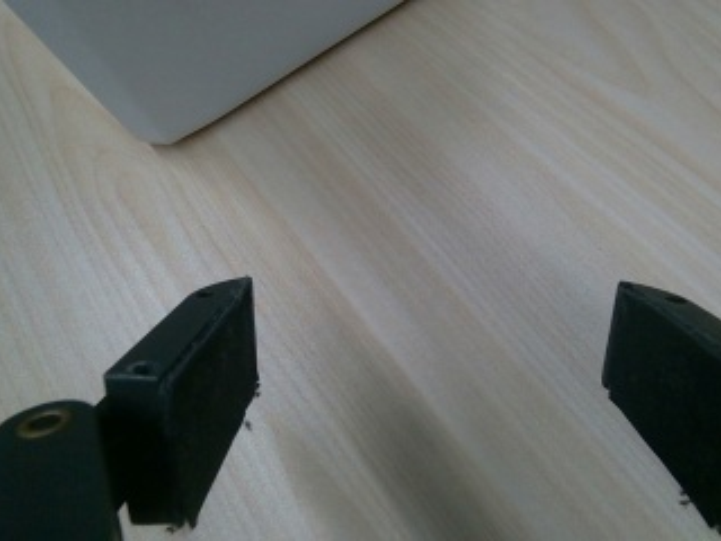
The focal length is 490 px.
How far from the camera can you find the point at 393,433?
0.141 m

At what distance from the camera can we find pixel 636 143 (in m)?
0.168

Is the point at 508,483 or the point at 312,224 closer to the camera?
the point at 508,483

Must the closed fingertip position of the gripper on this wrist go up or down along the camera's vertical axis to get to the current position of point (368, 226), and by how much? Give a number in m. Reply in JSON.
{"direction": "up", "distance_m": 0.021}

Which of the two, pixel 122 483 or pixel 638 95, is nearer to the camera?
pixel 122 483

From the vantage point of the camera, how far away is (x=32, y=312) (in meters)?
0.163

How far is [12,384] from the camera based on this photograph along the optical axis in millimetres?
155

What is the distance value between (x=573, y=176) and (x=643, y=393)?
99 millimetres

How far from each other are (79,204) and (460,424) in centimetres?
14.8

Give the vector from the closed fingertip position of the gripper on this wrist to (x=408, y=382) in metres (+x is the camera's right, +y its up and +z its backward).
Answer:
(0.001, -0.027, -0.033)

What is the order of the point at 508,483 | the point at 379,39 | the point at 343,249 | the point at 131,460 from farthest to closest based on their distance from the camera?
the point at 379,39 → the point at 343,249 → the point at 508,483 → the point at 131,460

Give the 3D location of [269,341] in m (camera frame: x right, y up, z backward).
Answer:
(-0.028, -0.022, -0.153)

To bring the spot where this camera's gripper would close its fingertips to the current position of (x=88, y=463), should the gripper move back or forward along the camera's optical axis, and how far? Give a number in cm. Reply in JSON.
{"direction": "back", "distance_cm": 5.6}

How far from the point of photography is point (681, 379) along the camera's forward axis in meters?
0.076

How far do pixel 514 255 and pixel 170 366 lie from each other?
0.388 ft

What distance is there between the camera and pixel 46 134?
0.188 m

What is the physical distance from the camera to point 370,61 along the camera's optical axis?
0.617 feet

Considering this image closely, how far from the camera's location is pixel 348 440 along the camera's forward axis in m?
0.141

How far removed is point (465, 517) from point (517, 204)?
98mm

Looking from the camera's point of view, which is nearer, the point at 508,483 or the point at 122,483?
the point at 122,483

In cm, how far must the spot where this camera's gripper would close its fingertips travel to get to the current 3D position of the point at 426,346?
4.1

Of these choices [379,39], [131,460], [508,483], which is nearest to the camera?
[131,460]

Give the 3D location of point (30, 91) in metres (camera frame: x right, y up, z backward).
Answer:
(-0.128, 0.070, -0.195)

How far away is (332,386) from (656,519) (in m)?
0.096

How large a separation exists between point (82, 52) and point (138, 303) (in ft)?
0.242

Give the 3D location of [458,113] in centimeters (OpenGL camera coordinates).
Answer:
(3.6, 5.7, -17.7)

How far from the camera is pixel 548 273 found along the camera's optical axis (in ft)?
0.505
